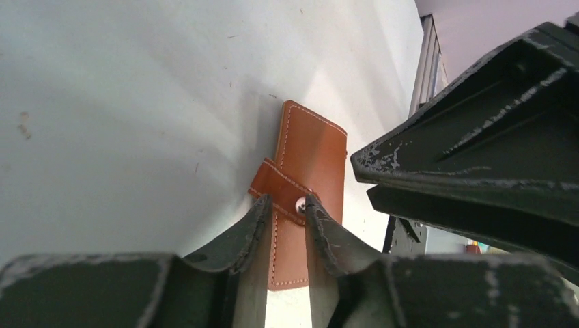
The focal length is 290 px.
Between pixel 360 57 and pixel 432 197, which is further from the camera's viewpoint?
pixel 360 57

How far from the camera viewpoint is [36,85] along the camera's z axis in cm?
9.2

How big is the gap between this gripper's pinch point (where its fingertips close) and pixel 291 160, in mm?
28

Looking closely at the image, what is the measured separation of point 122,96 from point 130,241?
55mm

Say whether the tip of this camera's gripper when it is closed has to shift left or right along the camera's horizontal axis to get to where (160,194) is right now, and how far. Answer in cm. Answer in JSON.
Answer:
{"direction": "left", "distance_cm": 5.3}

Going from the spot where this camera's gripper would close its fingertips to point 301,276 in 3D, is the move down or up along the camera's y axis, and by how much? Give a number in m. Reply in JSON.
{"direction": "down", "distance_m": 0.045}

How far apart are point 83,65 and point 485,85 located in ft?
0.498

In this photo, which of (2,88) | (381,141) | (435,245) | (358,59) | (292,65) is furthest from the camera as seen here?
(435,245)

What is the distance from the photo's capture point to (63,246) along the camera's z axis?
95 mm

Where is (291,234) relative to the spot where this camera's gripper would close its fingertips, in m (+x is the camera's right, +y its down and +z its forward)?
(0.002, 0.020, 0.011)

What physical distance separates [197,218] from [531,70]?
147 millimetres

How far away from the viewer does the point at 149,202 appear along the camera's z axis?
118mm

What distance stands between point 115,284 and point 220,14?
151 millimetres

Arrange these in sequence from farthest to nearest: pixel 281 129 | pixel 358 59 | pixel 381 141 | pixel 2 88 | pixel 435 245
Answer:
pixel 435 245 → pixel 358 59 → pixel 281 129 → pixel 381 141 → pixel 2 88

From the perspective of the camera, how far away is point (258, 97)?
17.0 cm

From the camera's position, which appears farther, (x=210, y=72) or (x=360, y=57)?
(x=360, y=57)

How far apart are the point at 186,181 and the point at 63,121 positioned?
50mm

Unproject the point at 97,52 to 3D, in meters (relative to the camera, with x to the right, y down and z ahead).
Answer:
(-0.070, -0.041, 0.105)

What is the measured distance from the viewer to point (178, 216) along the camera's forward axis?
0.419 ft

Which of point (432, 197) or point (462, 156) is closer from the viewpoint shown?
point (462, 156)

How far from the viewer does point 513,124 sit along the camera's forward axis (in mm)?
105

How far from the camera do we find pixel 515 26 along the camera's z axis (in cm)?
50.4

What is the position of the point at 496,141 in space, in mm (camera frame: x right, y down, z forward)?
(75, -9, 107)

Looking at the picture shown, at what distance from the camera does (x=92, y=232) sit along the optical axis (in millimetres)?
102

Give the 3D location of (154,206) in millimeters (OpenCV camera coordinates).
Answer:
(-56, 17, 120)

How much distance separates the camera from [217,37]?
14.9 cm

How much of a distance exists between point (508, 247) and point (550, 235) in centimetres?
1.5
